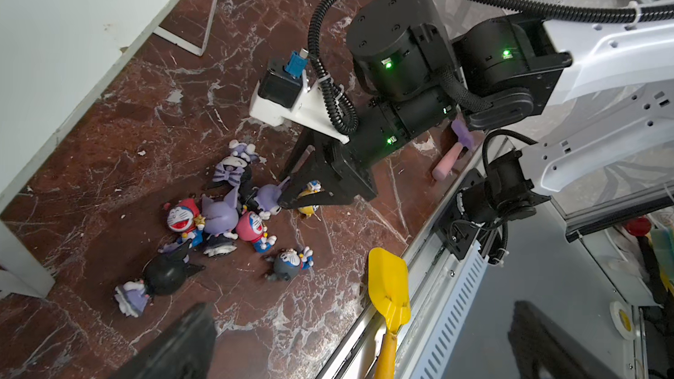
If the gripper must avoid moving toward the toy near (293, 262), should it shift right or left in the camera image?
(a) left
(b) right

b

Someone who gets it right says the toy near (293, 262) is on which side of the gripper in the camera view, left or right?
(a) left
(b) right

a

